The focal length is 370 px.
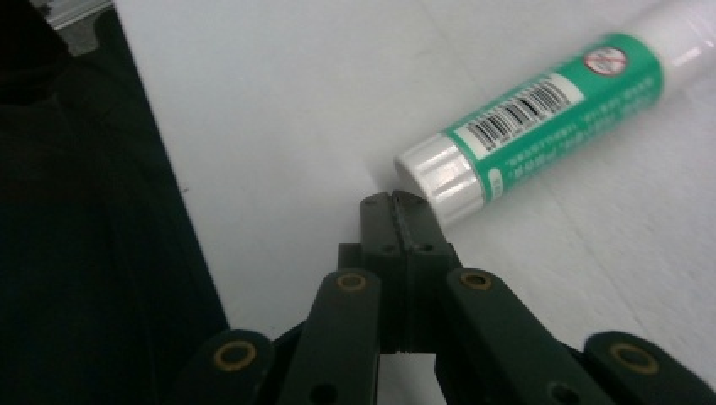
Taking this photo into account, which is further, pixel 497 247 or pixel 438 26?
pixel 438 26

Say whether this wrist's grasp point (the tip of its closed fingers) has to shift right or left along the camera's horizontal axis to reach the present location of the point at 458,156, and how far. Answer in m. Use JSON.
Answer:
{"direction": "right", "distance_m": 0.017}

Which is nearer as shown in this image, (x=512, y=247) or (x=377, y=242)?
(x=377, y=242)

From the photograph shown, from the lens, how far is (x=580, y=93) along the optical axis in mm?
94

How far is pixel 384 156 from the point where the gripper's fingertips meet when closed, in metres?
0.02

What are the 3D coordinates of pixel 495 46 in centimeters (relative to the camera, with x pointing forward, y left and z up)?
(12.8, -4.8, 5.5)

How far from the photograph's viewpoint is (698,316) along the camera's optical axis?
4.00 inches

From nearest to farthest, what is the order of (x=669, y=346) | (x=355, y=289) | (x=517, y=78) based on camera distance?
(x=355, y=289), (x=669, y=346), (x=517, y=78)

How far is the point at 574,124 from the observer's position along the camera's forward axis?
0.309ft

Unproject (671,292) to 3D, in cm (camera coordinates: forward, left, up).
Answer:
(10.4, -8.9, -2.6)

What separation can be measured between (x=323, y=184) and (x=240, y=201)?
29 millimetres

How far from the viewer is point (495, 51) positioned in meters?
0.13

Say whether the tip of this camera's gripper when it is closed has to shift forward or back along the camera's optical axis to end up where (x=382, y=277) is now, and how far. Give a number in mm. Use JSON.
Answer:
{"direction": "back", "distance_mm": 38}

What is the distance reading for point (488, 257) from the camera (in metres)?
0.11

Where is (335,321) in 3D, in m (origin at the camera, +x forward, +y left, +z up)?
(0.059, 0.004, -0.019)

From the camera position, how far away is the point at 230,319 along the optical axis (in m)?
0.12

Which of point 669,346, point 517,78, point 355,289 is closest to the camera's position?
point 355,289

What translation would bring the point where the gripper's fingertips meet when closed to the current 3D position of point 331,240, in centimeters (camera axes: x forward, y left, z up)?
(0.5, 1.7, -0.6)

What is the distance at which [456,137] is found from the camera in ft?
0.31

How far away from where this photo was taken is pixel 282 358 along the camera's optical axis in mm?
60

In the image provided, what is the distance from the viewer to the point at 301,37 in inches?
5.40

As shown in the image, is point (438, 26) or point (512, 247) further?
point (438, 26)

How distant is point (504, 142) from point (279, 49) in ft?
0.29

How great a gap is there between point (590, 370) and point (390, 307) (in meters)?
0.04

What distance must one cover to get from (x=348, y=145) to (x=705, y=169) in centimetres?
11.0

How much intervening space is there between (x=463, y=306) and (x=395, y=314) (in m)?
0.02

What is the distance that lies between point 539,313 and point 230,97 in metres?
0.12
